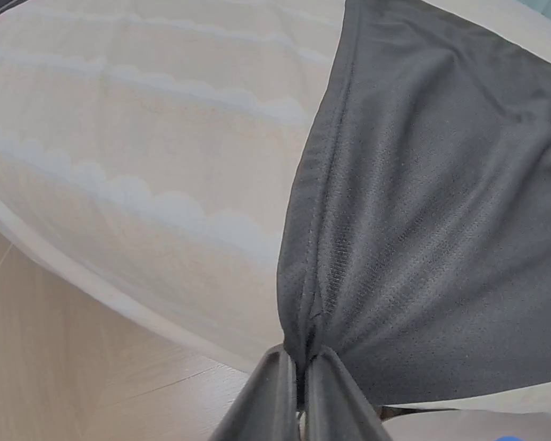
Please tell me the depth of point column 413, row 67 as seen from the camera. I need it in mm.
182 mm.

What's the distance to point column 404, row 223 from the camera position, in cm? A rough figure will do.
13 cm.

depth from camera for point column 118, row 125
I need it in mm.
142 mm.

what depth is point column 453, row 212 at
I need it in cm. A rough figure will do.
13 cm.

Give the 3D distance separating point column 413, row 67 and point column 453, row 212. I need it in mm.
128 mm.

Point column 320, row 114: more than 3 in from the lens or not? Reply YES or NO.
YES.

